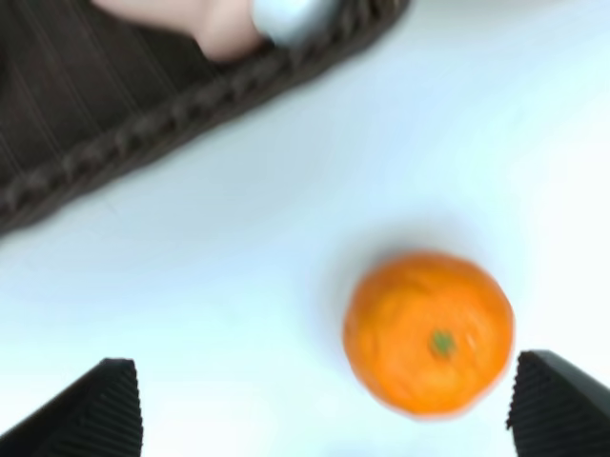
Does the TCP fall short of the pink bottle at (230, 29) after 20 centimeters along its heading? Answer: no
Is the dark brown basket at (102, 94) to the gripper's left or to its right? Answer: left
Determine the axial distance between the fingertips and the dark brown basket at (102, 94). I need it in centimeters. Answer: 17.6
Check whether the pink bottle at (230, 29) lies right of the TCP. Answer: no
